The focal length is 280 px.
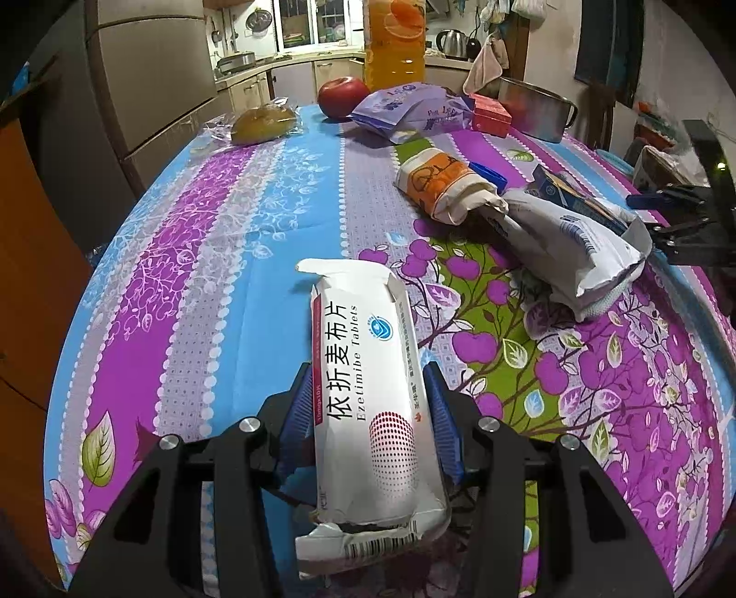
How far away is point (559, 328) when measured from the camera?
142 millimetres

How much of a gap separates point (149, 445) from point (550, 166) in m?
0.48

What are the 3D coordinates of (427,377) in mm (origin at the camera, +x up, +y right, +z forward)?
(-29, 23, 109)

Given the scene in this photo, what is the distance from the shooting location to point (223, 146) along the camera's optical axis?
1.104 ft

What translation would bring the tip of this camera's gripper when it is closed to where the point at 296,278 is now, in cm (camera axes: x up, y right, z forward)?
(5.0, -4.5, 3.7)

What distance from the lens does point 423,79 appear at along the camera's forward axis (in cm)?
32.0

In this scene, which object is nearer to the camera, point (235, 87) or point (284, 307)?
point (284, 307)

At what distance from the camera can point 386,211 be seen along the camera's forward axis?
207 mm

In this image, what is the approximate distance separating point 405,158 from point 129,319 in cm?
29.4

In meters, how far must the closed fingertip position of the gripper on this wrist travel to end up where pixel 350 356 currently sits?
0.03

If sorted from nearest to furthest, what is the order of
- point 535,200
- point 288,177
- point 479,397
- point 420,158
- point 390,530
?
point 390,530 < point 479,397 < point 535,200 < point 420,158 < point 288,177

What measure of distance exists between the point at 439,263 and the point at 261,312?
0.11 m

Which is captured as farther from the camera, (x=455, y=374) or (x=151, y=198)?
(x=151, y=198)

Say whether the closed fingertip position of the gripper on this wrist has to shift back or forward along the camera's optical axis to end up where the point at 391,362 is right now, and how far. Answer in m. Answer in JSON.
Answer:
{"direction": "back", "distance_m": 0.019}

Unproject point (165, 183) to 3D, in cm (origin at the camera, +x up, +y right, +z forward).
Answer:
(16.5, -28.0, 28.4)

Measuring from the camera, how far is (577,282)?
0.373 ft

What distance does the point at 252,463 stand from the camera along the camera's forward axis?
0.06 m

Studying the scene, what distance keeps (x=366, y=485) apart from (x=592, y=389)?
0.438 ft

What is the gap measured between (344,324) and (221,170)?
0.943 ft

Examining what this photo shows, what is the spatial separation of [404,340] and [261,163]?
27.4 cm

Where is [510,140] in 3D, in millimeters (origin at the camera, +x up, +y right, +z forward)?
(240, 205, 326)

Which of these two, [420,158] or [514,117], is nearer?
[420,158]

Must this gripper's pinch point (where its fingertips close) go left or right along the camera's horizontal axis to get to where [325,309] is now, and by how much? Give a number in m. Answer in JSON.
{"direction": "left", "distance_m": 0.019}

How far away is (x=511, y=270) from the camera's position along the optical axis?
0.17 metres

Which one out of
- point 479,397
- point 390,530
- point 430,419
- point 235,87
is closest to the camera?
point 390,530

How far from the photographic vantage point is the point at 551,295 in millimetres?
145

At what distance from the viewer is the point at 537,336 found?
14.0 cm
